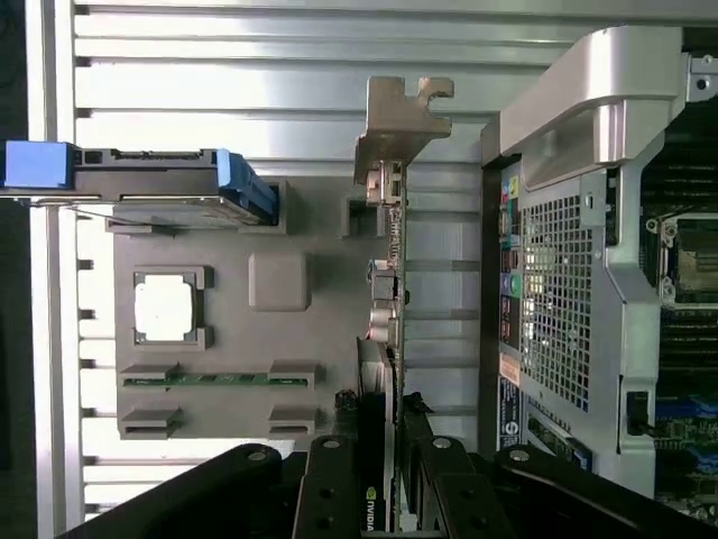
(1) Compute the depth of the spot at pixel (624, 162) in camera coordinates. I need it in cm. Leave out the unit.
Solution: 19.8
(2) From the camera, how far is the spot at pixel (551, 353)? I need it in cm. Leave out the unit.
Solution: 26.0
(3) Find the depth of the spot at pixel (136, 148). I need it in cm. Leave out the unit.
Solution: 35.1
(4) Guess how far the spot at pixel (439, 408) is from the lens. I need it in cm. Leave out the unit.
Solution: 36.3
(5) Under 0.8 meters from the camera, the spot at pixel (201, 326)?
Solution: yes
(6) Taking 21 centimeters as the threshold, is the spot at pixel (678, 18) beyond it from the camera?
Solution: yes
